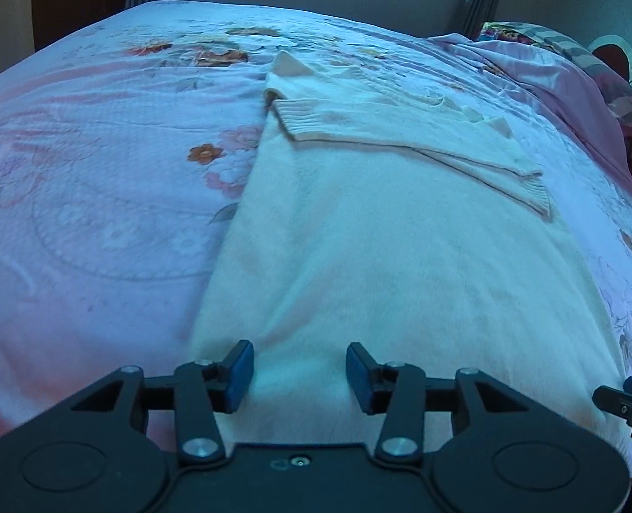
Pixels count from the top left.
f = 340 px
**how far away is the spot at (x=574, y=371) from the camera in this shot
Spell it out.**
Eight inches.

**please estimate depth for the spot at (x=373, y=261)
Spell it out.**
Nine inches.

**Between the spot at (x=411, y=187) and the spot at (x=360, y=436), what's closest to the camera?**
The spot at (x=360, y=436).

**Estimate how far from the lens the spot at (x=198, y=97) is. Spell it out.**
Fourteen inches.

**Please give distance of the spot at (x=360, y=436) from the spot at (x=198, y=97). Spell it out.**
Fifteen inches.

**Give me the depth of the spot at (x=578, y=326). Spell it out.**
Nine inches.

